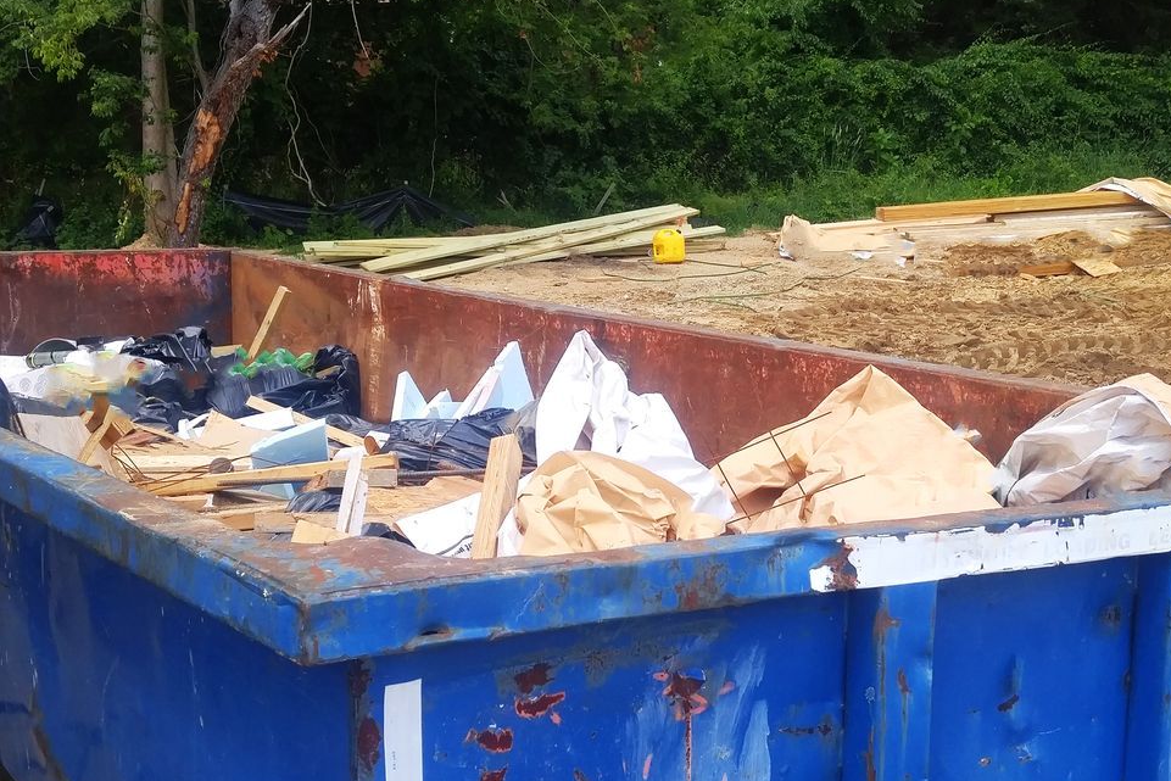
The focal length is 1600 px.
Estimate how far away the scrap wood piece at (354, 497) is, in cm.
389.3
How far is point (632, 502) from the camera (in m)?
2.979
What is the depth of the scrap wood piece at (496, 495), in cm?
324.6
